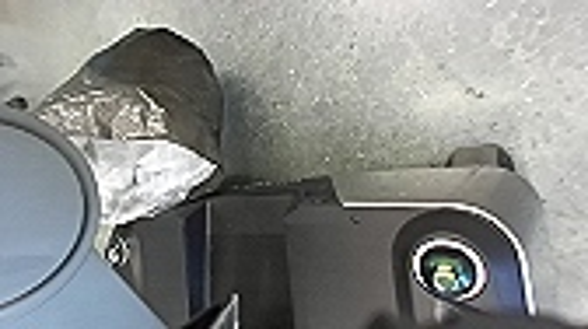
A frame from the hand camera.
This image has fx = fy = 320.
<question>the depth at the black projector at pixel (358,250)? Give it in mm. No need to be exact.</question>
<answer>318</answer>
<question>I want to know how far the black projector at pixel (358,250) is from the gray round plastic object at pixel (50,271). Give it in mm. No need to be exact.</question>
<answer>248</answer>
